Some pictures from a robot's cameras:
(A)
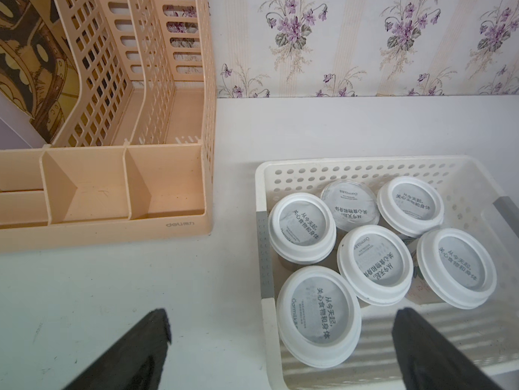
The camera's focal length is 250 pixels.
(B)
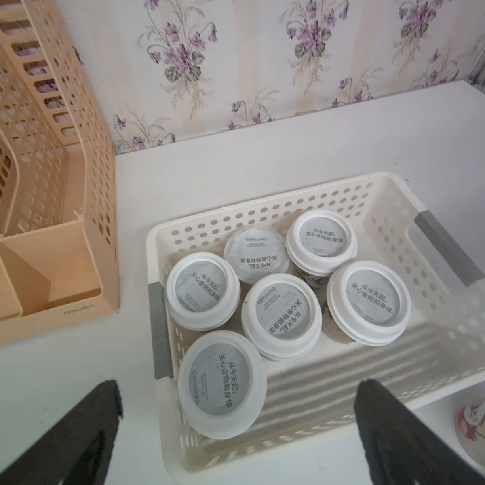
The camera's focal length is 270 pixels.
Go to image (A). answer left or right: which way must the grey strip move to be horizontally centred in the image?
left
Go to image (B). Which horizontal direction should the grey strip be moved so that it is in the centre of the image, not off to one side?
left
